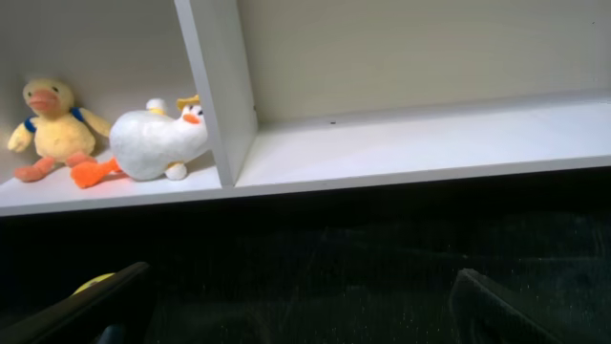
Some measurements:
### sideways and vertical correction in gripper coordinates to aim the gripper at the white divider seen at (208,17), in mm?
left: 90 millimetres, up: 66 millimetres

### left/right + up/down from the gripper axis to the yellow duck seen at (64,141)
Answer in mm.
left: 314 millimetres, down: 78 millimetres

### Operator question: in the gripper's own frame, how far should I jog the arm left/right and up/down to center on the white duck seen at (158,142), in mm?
left: 153 millimetres, down: 48 millimetres

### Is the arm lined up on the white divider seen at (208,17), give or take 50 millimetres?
no

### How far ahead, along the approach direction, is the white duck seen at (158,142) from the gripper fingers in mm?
220 millimetres

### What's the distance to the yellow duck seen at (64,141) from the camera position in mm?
399 millimetres

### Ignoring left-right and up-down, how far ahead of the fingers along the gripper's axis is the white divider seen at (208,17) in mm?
238 millimetres

